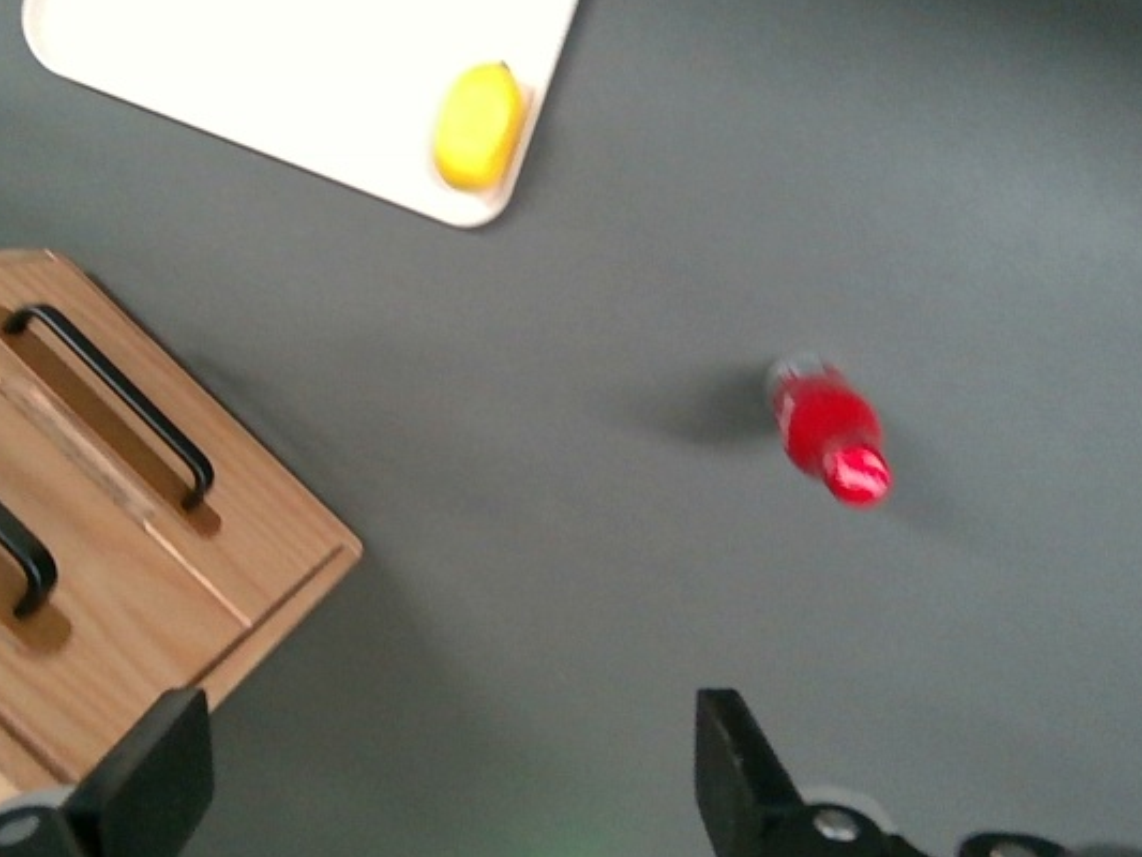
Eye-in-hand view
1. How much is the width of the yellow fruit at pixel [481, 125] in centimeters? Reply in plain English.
The width of the yellow fruit at pixel [481, 125] is 5 cm.
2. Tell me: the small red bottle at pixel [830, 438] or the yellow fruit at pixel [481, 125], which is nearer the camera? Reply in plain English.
Between the small red bottle at pixel [830, 438] and the yellow fruit at pixel [481, 125], the one closer to the camera is the small red bottle.
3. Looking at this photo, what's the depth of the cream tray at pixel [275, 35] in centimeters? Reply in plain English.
The range from the camera to the cream tray at pixel [275, 35] is 57 cm.
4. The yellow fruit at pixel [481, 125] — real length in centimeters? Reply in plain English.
Measured along its longest side, the yellow fruit at pixel [481, 125] is about 8 cm.
